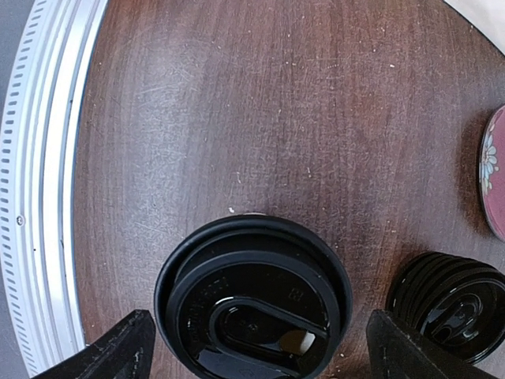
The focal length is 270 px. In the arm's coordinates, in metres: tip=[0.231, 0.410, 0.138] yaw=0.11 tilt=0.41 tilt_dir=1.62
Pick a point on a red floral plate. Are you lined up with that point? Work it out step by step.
Red floral plate: pixel (490, 181)
Going straight down, the gripper lands at: (260, 326)
Error right in the image ~ 0.246 m
Error up in the image ~ 0.055 m
Image right, in the arm's axes = (cos(yaw), sin(yaw)) = (cos(0.11), sin(0.11)) = (0.994, 0.110)
Image up, in the arm's axes = (-sin(yaw), cos(yaw)) = (-0.110, 0.994)
Move = error right * image right + error up * image up = 0.246 * (0.994, 0.110) + 0.055 * (-0.110, 0.994) = (0.238, 0.082) m
Goal = tip + move = (0.231, 0.410) + (0.238, 0.082) = (0.469, 0.492) m
Distance to move = sqrt(0.238**2 + 0.082**2) = 0.252 m
Lined up (within 0.02 m)? 0.252 >= 0.02, so no
